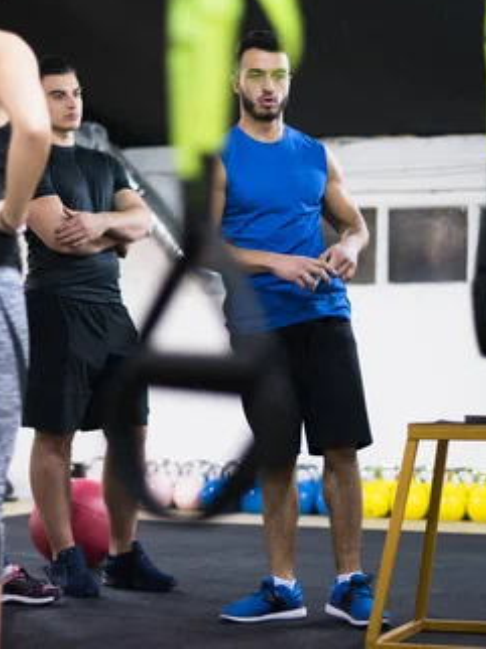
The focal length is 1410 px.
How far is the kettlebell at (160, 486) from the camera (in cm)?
769.1
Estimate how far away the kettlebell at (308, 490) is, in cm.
720.7
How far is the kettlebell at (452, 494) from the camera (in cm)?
699.2
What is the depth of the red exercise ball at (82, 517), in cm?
384.2
